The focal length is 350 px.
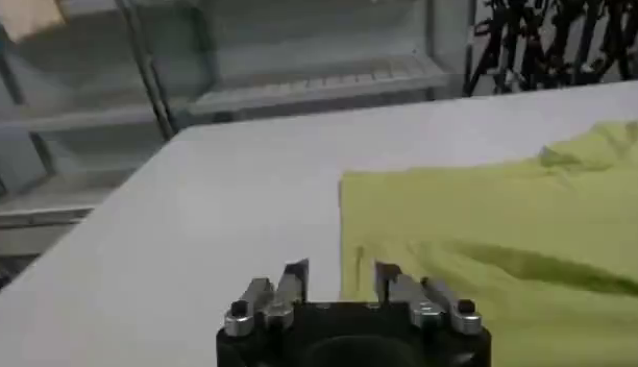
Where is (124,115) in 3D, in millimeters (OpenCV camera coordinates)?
(-692, -243, 1224)

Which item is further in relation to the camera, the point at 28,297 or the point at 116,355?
the point at 28,297

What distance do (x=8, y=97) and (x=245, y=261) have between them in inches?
74.03

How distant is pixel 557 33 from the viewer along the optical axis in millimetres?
1159

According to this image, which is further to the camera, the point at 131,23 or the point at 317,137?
the point at 131,23

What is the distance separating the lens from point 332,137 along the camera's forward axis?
62.3 centimetres

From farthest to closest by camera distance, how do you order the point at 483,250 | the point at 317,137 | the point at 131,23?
the point at 131,23 > the point at 317,137 > the point at 483,250

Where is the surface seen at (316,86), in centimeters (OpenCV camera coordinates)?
(-0.9, -33.9, 120.1)

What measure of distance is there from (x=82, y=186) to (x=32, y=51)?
60.8cm

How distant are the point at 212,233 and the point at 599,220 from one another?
0.407 meters

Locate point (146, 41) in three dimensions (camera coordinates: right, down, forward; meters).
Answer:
(-0.514, -0.423, 1.025)

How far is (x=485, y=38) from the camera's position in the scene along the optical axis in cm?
129.7

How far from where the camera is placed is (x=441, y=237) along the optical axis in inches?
13.32

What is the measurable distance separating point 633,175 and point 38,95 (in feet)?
6.799

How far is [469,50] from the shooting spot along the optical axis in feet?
3.207

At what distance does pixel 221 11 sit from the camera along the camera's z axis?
4.531 ft

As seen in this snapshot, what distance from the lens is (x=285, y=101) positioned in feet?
3.855

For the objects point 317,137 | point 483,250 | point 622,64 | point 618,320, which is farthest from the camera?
point 622,64

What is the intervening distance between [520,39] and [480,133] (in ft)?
2.615

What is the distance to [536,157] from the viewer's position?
1.499 ft

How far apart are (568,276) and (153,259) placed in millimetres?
401

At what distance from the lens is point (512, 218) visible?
349 millimetres

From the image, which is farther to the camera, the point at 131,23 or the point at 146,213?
the point at 131,23
